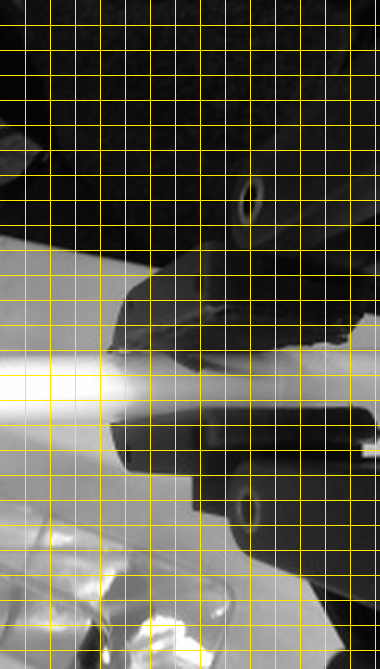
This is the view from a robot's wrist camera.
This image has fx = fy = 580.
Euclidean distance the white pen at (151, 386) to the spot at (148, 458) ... 12 mm
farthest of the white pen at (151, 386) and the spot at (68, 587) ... the spot at (68, 587)
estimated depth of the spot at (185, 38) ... 280 mm
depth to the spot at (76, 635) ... 210 mm
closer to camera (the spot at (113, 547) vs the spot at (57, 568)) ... the spot at (57, 568)
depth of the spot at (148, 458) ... 87 mm
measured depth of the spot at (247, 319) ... 80 mm
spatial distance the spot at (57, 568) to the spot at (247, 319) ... 92 mm
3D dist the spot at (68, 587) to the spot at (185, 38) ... 245 mm
